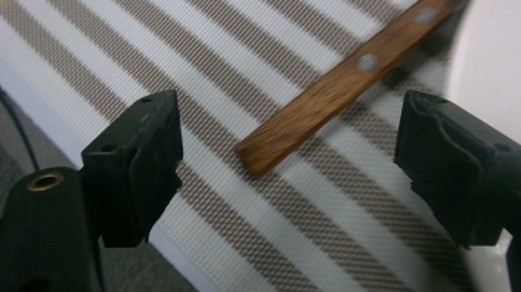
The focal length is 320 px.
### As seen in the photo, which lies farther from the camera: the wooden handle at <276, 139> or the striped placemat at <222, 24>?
the striped placemat

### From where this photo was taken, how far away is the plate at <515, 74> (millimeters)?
~106 mm

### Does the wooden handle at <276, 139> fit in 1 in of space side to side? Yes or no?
yes

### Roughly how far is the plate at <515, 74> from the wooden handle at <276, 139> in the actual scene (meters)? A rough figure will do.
~0.09 m

